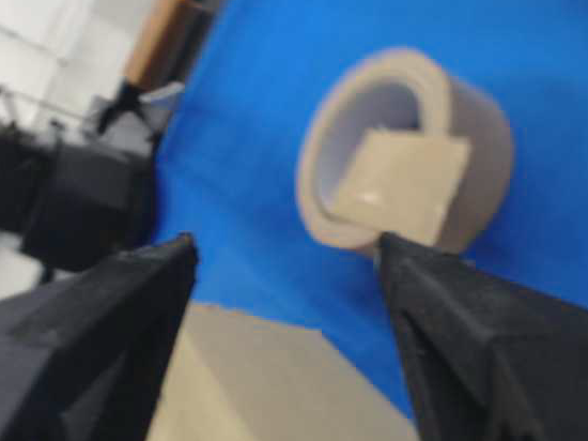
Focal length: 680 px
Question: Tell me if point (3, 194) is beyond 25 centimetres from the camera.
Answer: Yes

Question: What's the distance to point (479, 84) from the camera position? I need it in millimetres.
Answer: Estimated at 361 millimetres.

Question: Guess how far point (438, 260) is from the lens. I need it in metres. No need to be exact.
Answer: The depth is 0.12 metres.

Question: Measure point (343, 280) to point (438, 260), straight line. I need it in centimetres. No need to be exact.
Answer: Best guess: 27 centimetres.

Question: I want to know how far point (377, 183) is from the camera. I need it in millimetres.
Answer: Roughly 320 millimetres.

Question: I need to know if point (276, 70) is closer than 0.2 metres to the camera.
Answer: No

